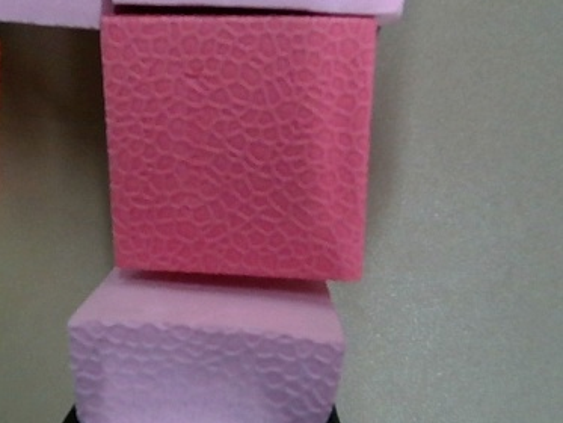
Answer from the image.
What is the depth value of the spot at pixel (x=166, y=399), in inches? 5.3 in
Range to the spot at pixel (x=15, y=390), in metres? 0.219 m
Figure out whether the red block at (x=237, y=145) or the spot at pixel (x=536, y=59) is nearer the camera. the red block at (x=237, y=145)
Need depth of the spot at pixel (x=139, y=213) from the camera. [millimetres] 137 mm
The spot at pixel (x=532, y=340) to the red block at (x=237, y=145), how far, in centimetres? 12.8 cm
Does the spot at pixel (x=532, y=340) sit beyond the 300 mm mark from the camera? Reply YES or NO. NO
